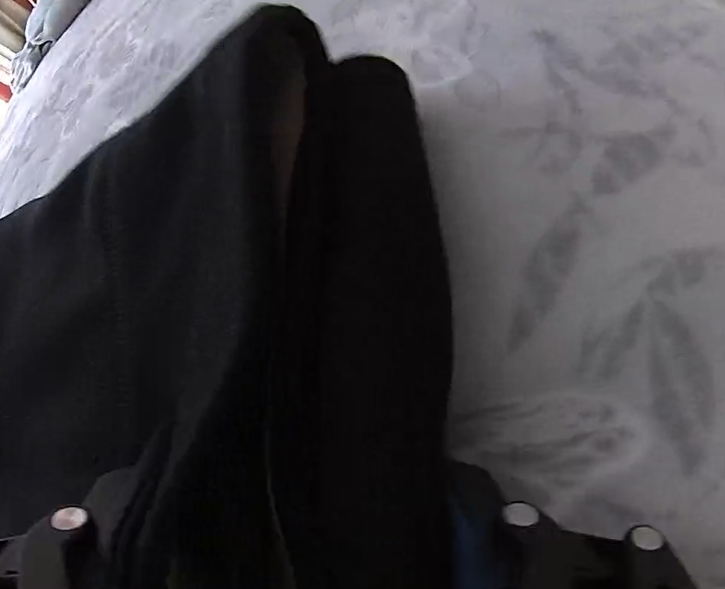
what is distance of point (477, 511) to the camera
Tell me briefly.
The camera is separated from point (477, 511) by 8.0 cm.
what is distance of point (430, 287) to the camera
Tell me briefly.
The camera is separated from point (430, 287) by 11.1 cm.
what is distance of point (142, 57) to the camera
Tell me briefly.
The camera is separated from point (142, 57) by 33.7 cm.
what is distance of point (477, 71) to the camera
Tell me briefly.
The camera is separated from point (477, 71) by 15.0 cm.
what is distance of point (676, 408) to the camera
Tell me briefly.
The camera is separated from point (676, 408) by 8.9 cm.
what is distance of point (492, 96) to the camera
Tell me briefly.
The camera is separated from point (492, 96) by 14.4 cm.
